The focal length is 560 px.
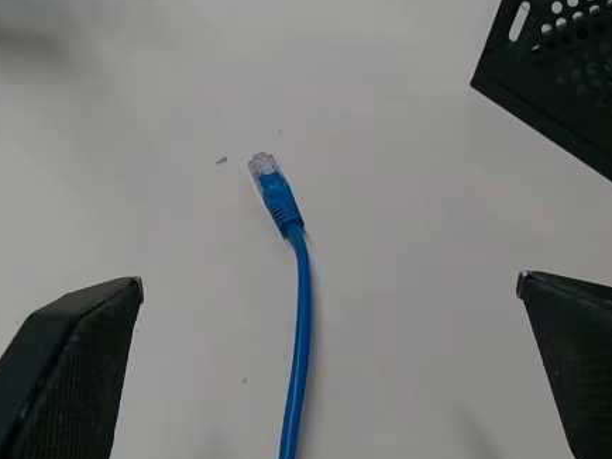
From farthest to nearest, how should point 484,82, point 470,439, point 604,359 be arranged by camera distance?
point 484,82, point 470,439, point 604,359

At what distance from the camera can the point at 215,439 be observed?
6.36 inches

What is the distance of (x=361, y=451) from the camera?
167 millimetres

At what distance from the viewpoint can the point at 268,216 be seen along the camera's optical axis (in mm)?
226

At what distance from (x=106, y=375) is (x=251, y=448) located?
0.302ft

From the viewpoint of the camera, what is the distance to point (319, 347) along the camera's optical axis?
189mm

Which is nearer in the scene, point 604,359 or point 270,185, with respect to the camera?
point 604,359

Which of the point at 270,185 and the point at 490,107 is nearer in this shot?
the point at 270,185

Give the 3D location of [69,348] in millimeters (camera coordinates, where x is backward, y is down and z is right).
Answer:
(-69, 15, -30)

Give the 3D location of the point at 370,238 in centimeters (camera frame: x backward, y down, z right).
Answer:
(-22.4, 0.4, 2.5)

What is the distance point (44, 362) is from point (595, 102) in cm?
25.4

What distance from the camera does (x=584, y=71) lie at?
0.25 metres

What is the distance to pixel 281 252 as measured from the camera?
0.704 ft

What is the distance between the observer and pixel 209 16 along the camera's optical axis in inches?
12.48

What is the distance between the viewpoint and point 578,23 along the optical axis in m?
0.24

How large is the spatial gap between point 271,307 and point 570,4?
17.6cm

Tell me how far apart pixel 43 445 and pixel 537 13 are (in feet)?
0.85
